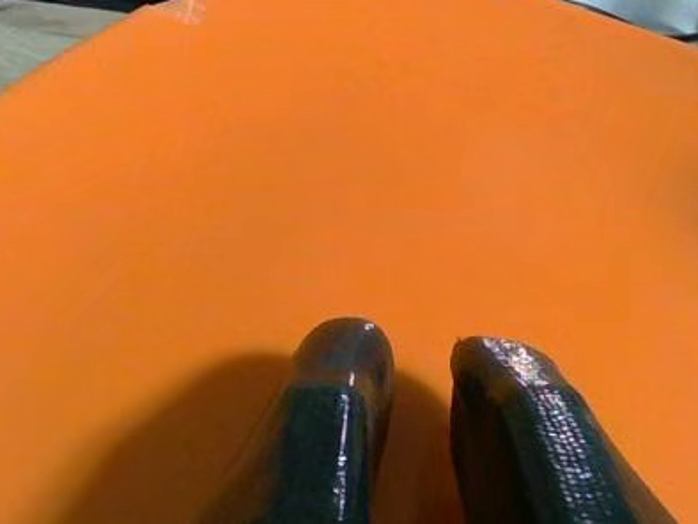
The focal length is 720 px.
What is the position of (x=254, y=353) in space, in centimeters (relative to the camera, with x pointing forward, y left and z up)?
(10.8, 1.4, -1.4)

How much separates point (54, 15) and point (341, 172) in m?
0.244

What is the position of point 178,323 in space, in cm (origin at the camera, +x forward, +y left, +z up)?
(11.1, 2.7, -0.9)

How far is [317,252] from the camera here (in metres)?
0.128

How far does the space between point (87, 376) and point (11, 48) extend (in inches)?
8.66

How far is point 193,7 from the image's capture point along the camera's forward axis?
18.1 cm

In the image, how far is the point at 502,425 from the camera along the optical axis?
73mm

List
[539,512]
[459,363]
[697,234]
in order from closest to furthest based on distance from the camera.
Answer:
1. [539,512]
2. [459,363]
3. [697,234]

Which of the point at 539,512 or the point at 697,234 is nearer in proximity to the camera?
the point at 539,512

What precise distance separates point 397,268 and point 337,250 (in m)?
0.011

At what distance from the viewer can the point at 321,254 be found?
0.420 ft

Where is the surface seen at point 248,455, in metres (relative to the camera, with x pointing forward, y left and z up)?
(0.069, 0.010, -0.019)

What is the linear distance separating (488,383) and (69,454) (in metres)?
0.054

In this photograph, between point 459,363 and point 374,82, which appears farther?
point 374,82

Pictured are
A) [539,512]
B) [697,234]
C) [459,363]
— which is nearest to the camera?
[539,512]

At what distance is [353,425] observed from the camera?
0.069 meters

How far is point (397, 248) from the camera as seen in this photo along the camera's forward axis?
0.434ft

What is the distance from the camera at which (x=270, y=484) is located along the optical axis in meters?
0.063

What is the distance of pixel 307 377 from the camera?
0.251 feet

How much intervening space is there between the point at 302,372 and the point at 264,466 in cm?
1.5

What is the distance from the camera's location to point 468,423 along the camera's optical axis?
8.3 cm
